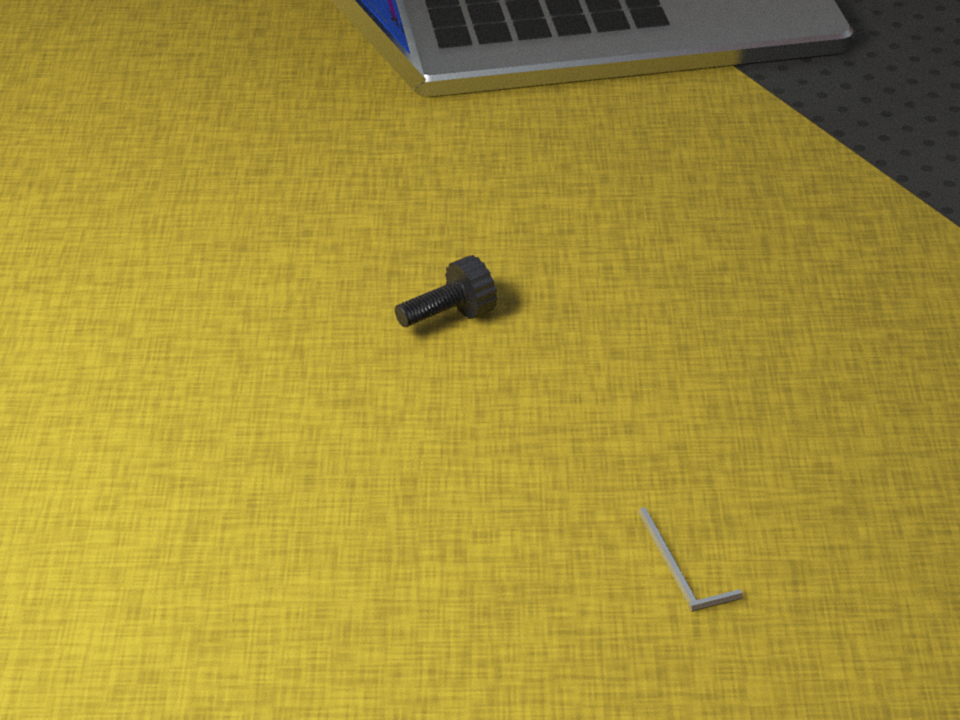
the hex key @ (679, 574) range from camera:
676 millimetres
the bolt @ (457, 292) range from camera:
778 millimetres
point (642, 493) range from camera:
711 millimetres
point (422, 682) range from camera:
645 millimetres
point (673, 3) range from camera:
950 millimetres
